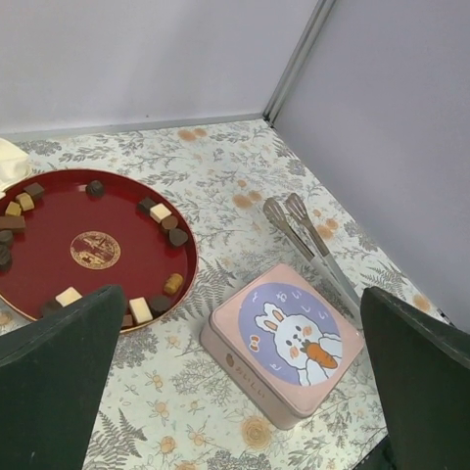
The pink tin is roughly 0.18 m across.
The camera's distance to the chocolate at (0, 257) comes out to 0.54 m.
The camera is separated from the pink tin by 0.58 m.
